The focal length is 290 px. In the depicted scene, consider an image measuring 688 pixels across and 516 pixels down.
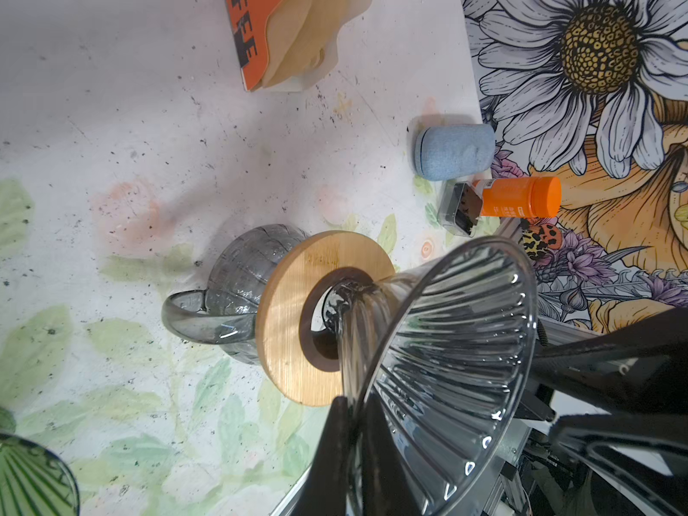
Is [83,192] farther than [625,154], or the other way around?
[625,154]

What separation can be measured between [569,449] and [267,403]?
23.4 cm

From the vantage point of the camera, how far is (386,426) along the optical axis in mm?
79

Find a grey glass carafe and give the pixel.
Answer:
(245,276)

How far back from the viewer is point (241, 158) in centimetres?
23.5

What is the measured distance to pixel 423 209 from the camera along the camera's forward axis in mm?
379

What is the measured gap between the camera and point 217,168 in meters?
0.226

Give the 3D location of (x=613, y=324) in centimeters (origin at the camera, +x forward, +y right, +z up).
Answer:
(54.6, 52.6, -12.0)

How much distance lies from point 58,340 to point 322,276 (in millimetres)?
169

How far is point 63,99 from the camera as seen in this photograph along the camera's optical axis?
173 mm

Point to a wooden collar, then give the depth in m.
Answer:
(294, 312), 0.157 m

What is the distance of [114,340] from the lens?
20.4 cm

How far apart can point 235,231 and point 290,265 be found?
0.361ft

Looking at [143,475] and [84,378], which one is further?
[143,475]

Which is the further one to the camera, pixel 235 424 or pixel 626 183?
pixel 626 183

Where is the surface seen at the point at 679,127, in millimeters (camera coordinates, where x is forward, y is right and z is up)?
(342, 424, 154)

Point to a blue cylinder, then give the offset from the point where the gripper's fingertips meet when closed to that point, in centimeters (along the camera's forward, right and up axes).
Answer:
(453, 151), offset (24.8, 13.1, 17.0)

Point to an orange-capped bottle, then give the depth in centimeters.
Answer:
(516, 196), 38.4 centimeters

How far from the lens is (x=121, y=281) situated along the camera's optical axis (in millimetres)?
202

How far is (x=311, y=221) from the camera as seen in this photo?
281mm

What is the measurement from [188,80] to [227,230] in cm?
10.3
